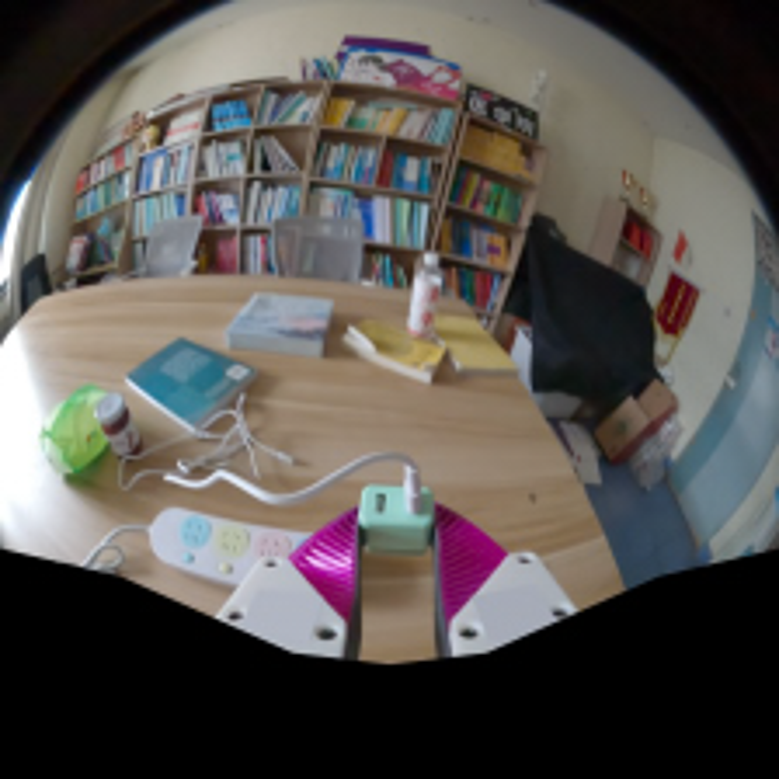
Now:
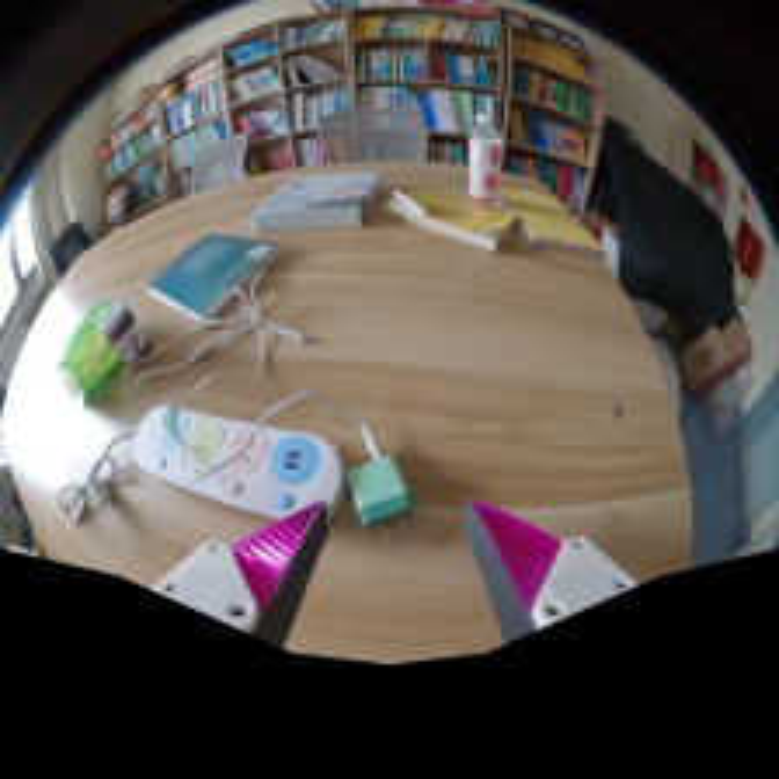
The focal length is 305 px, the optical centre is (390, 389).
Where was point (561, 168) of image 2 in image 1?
[482, 275]
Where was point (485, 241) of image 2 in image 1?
[422, 375]
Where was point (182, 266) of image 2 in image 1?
[161, 366]
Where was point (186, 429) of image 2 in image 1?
[208, 530]
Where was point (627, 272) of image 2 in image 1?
[540, 369]
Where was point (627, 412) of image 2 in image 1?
[540, 496]
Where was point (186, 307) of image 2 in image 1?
[175, 414]
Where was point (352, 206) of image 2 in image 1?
[316, 339]
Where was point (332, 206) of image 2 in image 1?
[298, 337]
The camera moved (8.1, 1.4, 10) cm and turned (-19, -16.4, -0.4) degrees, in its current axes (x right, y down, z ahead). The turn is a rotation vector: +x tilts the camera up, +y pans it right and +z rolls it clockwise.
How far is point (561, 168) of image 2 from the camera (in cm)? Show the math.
In image 1: (482, 275)
Lens distortion: too large to triangulate
Estimated depth ≈ 123.1 cm
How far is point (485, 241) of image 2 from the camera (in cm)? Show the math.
In image 1: (422, 375)
Lens distortion: too large to triangulate
Estimated depth ≈ 41.1 cm
